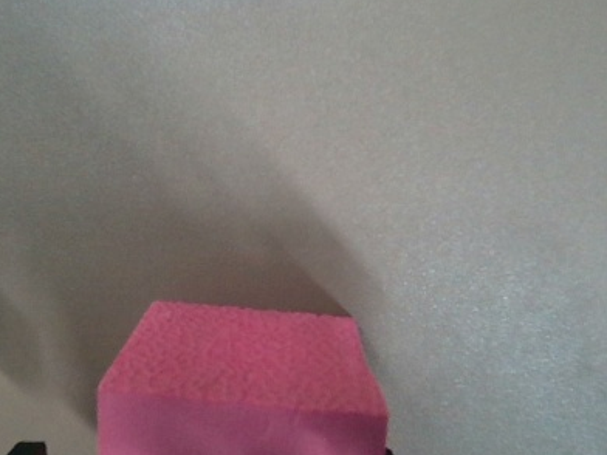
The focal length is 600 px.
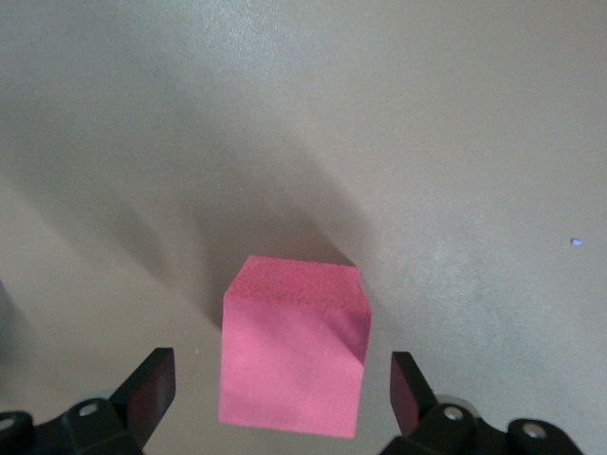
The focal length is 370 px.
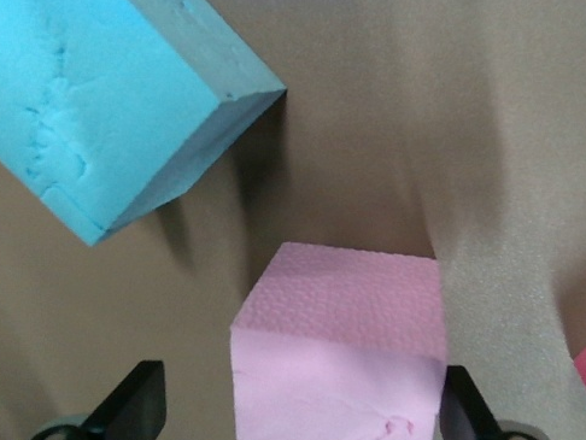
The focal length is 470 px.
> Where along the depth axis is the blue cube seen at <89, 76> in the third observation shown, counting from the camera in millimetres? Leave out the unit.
117
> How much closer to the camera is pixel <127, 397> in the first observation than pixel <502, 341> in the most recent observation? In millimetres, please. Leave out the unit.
61
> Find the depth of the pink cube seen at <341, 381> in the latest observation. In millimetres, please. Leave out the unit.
128
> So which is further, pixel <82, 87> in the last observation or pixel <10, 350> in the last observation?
pixel <10, 350> in the last observation
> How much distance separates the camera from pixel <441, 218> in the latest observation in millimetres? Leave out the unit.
166
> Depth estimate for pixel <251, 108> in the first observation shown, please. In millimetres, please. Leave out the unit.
165
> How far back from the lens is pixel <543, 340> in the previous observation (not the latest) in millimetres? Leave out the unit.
206
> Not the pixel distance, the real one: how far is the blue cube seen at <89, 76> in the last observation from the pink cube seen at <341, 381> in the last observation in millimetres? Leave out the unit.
102
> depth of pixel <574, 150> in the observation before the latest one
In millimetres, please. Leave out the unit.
183
